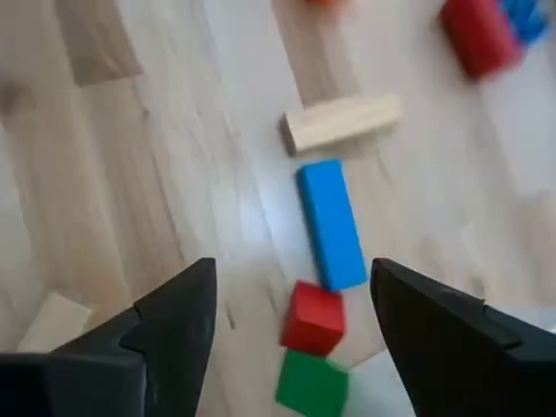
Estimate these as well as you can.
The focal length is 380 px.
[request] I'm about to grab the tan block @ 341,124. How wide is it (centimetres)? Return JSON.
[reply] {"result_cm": 2.7}
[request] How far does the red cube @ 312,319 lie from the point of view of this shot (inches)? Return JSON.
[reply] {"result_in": 8.1}
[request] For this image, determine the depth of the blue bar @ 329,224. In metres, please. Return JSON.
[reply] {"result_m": 0.218}
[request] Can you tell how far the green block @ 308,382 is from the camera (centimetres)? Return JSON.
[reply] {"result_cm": 20.6}
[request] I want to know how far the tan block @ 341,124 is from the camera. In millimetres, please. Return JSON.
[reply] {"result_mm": 226}
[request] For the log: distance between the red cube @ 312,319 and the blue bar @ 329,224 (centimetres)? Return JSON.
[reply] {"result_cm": 5.4}
